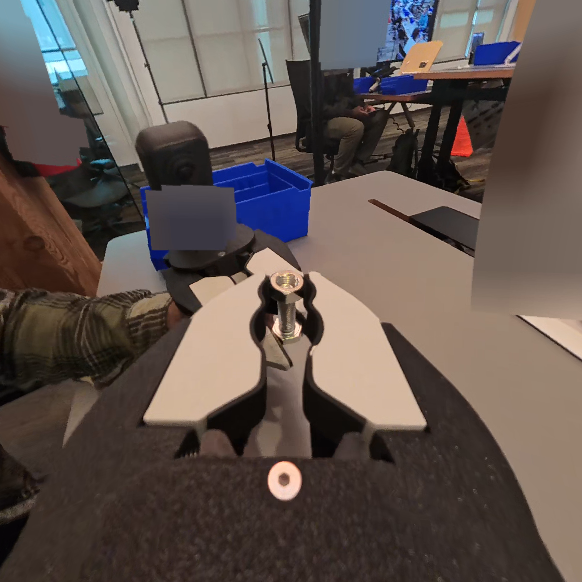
Relative to the camera, point x=67, y=263 sits at a depth of 0.62 m.
Measured point to point, point x=158, y=78 and point x=216, y=107 are 0.86 m apart.
Point x=216, y=107 is more remote from the camera than point x=314, y=147 by 3.11 m.
The range from the camera to point x=158, y=78 is 3.96 m.
Between point x=112, y=50 and point x=488, y=347, the lens is nearest to point x=488, y=347.
